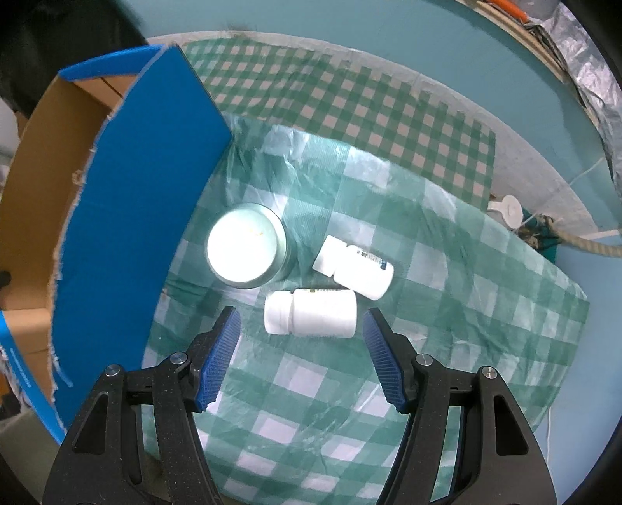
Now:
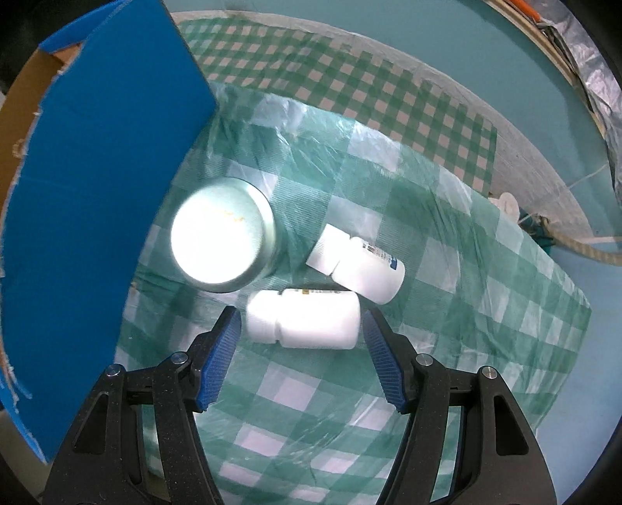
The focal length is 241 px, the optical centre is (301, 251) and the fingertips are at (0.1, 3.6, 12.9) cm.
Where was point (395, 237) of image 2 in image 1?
[386, 244]
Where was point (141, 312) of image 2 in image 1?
[170, 315]
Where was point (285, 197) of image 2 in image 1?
[294, 215]
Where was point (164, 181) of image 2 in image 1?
[190, 204]
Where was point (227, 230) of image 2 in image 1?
[252, 242]
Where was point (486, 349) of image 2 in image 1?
[478, 341]
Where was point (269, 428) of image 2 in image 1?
[283, 415]
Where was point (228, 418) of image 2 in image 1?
[247, 406]
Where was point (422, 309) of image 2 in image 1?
[414, 304]
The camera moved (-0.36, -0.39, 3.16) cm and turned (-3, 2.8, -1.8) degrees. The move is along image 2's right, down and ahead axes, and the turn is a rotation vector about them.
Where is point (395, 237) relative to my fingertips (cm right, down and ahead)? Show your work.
In image 1: (386, 244)
Lens distortion: small
Corrected for the turn = (386, 244) rotated by (3, -2.8, 1.8) degrees = (374, 234)
Disparity in x = 374 - 395 = -21 px
Pixels from centre = 374 - 301 = 73 px
Depth = (focal length * move right - pixels from centre * move ahead) / disparity = (241 * (-0.36) - 73 * 3.16) / (-21) = (-86.76 - 230.68) / (-21) = -317.44 / (-21) = 15.1 cm
Right of the camera ~ 6.2 cm
Down from the camera ~ -0.9 cm
From the fingertips = (right, down, depth) - fingertips = (6.2, -0.9, 15.1) - (0.1, 3.6, 12.9) = (6.1, -4.5, 2.2) cm
Between the fingers? no
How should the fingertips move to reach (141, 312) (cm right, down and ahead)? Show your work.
In image 1: (170, 315)
Lens distortion: too large to triangulate
Depth by eye ~ 14.7 cm
Right of the camera ~ -12.0 cm
Down from the camera ~ 4.6 cm
From the fingertips = (right, down, depth) - fingertips = (-12.0, 4.6, 14.7) - (0.1, 3.6, 12.9) = (-12.1, 1.0, 1.8) cm
Between the fingers? no
